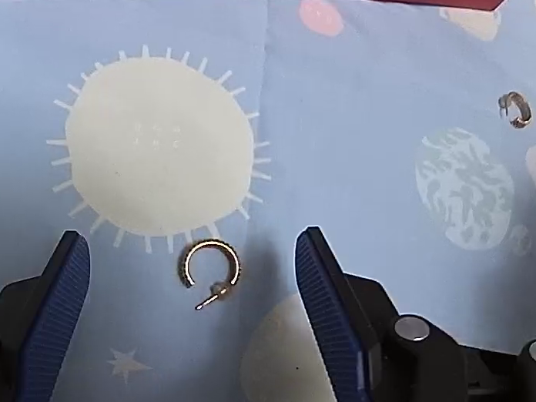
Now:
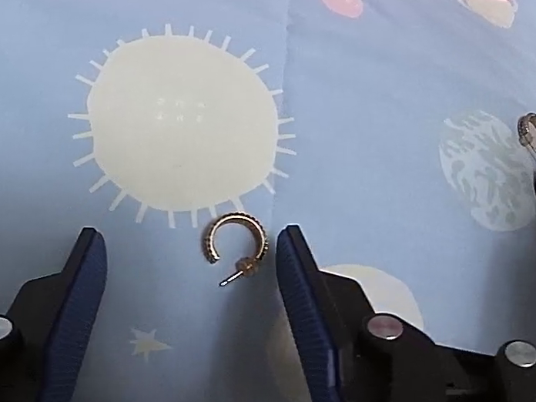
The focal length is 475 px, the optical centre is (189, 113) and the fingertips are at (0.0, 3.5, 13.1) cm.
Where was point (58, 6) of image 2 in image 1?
[35, 29]
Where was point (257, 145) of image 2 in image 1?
[233, 170]
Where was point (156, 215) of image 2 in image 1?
[133, 240]
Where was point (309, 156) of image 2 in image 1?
[285, 180]
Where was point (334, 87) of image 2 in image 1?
[311, 109]
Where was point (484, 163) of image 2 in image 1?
[460, 183]
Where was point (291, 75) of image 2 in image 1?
[268, 98]
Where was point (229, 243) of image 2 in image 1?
[205, 268]
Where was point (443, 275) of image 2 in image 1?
[416, 294]
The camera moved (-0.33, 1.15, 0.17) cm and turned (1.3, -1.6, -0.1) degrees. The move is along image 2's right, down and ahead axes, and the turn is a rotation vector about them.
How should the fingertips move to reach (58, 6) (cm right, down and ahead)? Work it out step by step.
In image 1: (35, 29)
Lens distortion: small
Without the rotation = (35, 29) rotated by (-1.3, 1.6, 0.1) degrees = (50, 40)
Parallax in y = 40 - 6 = 34 px
Pixels from centre = 40 - 113 = -73 px
Depth = (focal length × move down - pixels from centre × move ahead) / parallax = (475 × 1.15 - (-73) × 0.17) / 34 = (546.25 - (-12.41)) / 34 = 558.66 / 34 = 16.4 cm
Right of the camera ≈ -4.7 cm
Down from the camera ≈ -3.9 cm
Offset = (right, down, depth) - fingertips = (-4.7, -3.9, 16.4) - (0.0, 3.5, 13.1) = (-4.7, -7.4, 3.3) cm
Between the fingers? no
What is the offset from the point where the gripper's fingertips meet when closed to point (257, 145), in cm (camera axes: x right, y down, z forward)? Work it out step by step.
In image 1: (233, 170)
Lens distortion: small
Without the rotation = (233, 170) rotated by (-1.3, 1.6, 0.1) degrees = (246, 181)
Parallax in y = 181 - 145 = 36 px
Pixels from centre = 181 - 113 = 68 px
Depth = (focal length × move down - pixels from centre × move ahead) / parallax = (475 × 1.15 - 68 × 0.17) / 36 = (546.25 - 11.56) / 36 = 534.69 / 36 = 14.9 cm
Right of the camera = (x - centre x) × depth / focal length = (257 - 189) × 14.9 / 475 = 2.1 cm
Down from the camera = (y - centre y) × depth / focal length = (145 - 113) × 14.9 / 475 = 1.0 cm
Offset = (right, down, depth) - fingertips = (2.1, 1.0, 14.9) - (0.0, 3.5, 13.1) = (2.1, -2.5, 1.8) cm
Between the fingers? no
